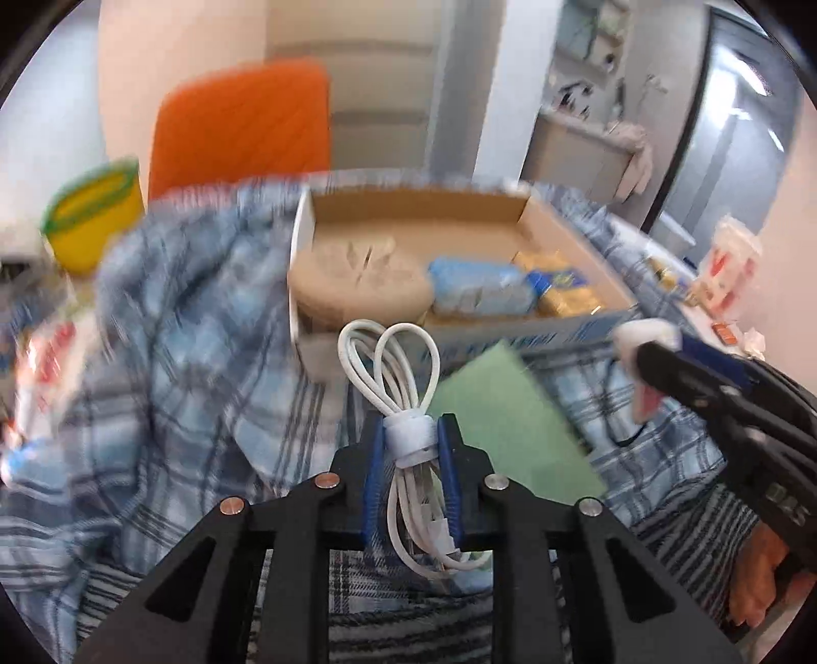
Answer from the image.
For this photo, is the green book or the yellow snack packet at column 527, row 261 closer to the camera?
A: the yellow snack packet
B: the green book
B
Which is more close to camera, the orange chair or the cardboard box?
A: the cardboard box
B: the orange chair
A
